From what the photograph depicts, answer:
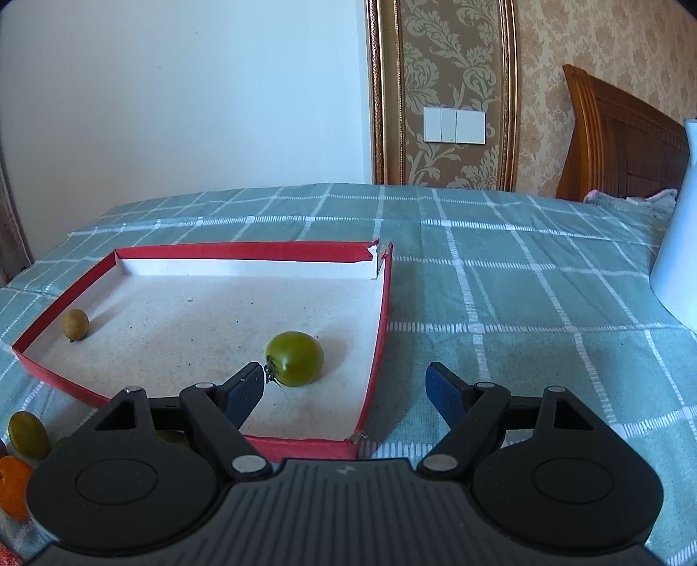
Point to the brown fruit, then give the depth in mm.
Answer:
[75, 325], 225 mm

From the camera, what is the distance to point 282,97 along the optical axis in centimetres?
71.0

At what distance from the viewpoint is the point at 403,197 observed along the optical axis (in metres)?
0.506

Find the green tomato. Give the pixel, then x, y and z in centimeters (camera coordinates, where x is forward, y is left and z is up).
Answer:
[297, 358], at (18.5, 2.8, -3.9)

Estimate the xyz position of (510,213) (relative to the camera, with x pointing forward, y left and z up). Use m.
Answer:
(0.438, -0.247, 0.115)

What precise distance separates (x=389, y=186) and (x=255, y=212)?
0.775 feet

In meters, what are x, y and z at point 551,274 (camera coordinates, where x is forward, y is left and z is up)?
(0.299, -0.219, 0.017)

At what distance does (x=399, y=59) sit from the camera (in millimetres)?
612

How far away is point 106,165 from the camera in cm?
71.0

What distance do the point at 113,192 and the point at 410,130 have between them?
0.849 metres

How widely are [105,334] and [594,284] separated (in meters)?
0.499

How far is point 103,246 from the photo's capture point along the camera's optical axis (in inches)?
17.00

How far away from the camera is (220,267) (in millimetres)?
312

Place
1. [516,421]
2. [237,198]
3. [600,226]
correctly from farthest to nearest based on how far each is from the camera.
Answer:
1. [237,198]
2. [600,226]
3. [516,421]

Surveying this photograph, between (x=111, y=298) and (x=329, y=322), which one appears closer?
(x=329, y=322)

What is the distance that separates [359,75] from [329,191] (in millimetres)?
419

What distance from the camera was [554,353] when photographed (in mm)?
207

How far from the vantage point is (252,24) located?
58.7cm

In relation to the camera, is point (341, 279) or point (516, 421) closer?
point (516, 421)
